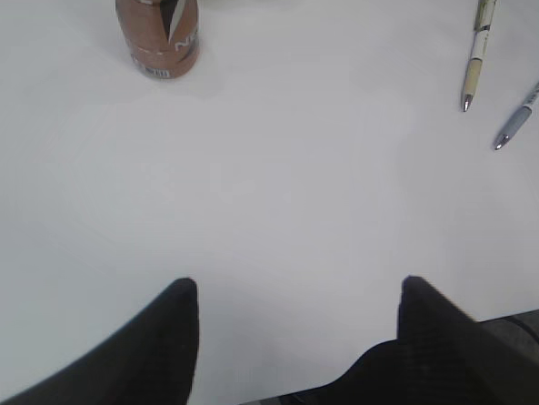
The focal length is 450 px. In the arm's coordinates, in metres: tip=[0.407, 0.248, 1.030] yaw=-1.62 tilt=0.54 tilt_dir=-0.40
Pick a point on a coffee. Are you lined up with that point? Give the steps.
Coffee: at (159, 33)
Where the gripper would land: (233, 270)
Offset right in the image: about -0.059 m
Offset up in the image: about 0.163 m
Image right, in the arm's axes = (cos(yaw), sin(yaw)) = (cos(-1.62), sin(-1.62)) = (-0.049, -0.999)
Image up, in the arm's axes = (-sin(yaw), cos(yaw)) = (0.999, -0.049)
Move = offset right * image right + offset up * image up = -0.059 * (-0.049, -0.999) + 0.163 * (0.999, -0.049) = (0.166, 0.051) m
Target = tip + move = (0.407, 0.248) + (0.166, 0.051) = (0.573, 0.299) m
Distance to move = sqrt(0.166^2 + 0.051^2) = 0.174 m
Lined up (within 0.02 m)? 0.174 >= 0.02, so no
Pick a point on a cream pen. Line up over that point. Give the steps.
Cream pen: at (479, 45)
Where the gripper would land: (233, 270)
Offset right in the image: about 0.241 m
Offset up in the image: about 0.222 m
Image right, in the arm's axes = (cos(yaw), sin(yaw)) = (cos(-1.62), sin(-1.62)) = (-0.049, -0.999)
Image up, in the arm's axes = (-sin(yaw), cos(yaw)) = (0.999, -0.049)
Move = offset right * image right + offset up * image up = 0.241 * (-0.049, -0.999) + 0.222 * (0.999, -0.049) = (0.210, -0.252) m
Target = tip + move = (0.407, 0.248) + (0.210, -0.252) = (0.617, -0.004) m
Distance to move = sqrt(0.210^2 + (-0.252)^2) = 0.328 m
Lined up already (within 0.02 m)? 0.328 >= 0.02, so no
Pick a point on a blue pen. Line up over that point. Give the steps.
Blue pen: at (534, 100)
Where the gripper would land: (233, 270)
Offset right in the image: about 0.302 m
Offset up in the image: about 0.170 m
Image right, in the arm's axes = (cos(yaw), sin(yaw)) = (cos(-1.62), sin(-1.62)) = (-0.049, -0.999)
Image up, in the arm's axes = (-sin(yaw), cos(yaw)) = (0.999, -0.049)
Move = offset right * image right + offset up * image up = 0.302 * (-0.049, -0.999) + 0.170 * (0.999, -0.049) = (0.155, -0.310) m
Target = tip + move = (0.407, 0.248) + (0.155, -0.310) = (0.562, -0.062) m
Distance to move = sqrt(0.155^2 + (-0.310)^2) = 0.347 m
Lined up already (within 0.02 m)? 0.347 >= 0.02, so no
